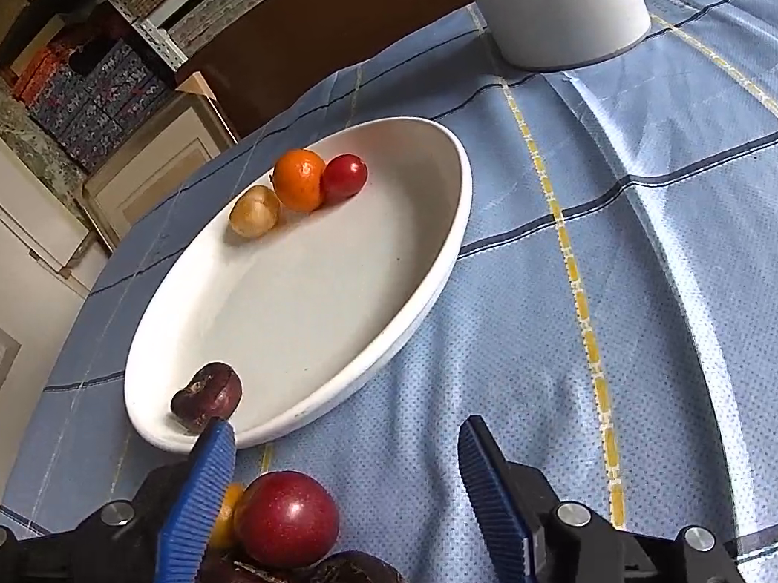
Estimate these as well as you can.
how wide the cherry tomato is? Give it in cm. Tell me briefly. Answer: Probably around 3.1cm.
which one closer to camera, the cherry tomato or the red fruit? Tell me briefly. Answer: The red fruit is nearer the lens.
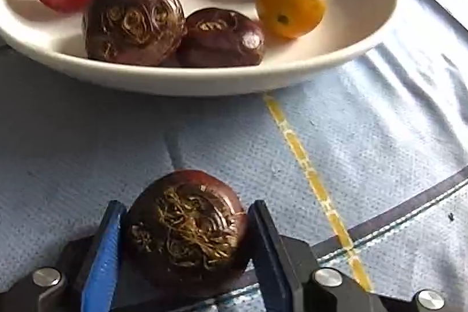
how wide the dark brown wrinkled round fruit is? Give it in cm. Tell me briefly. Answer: Probably around 3.8cm.
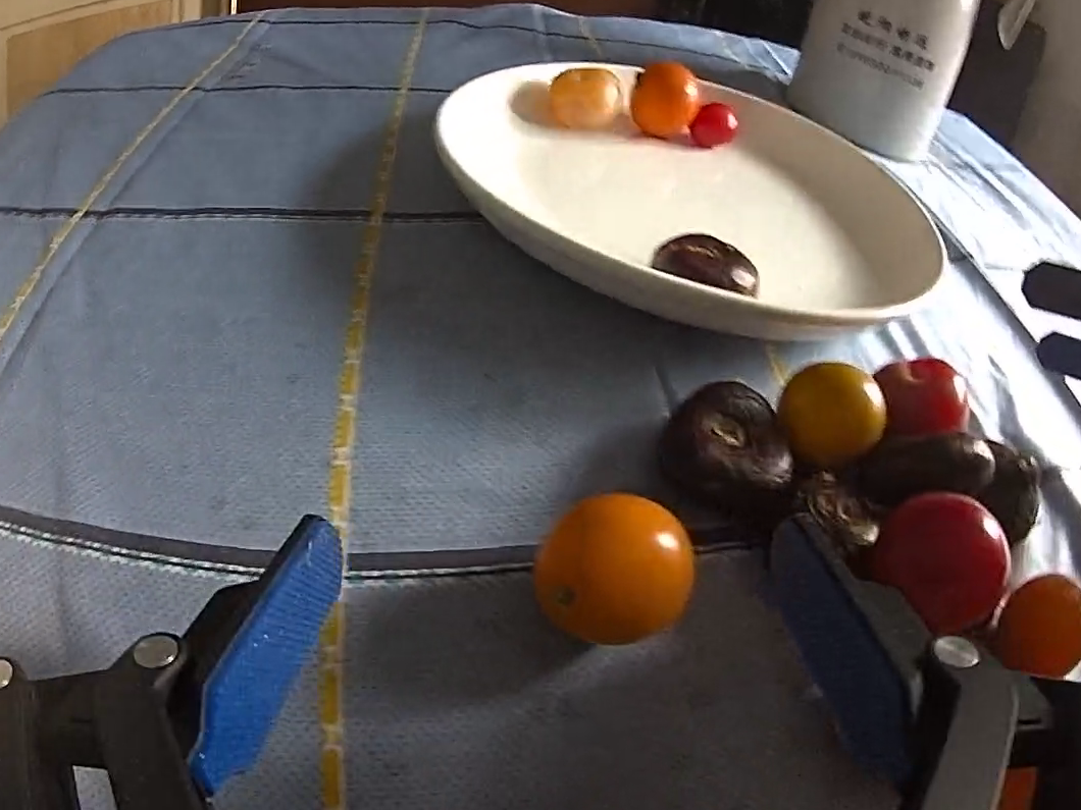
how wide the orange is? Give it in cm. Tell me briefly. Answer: Probably around 3.7cm.
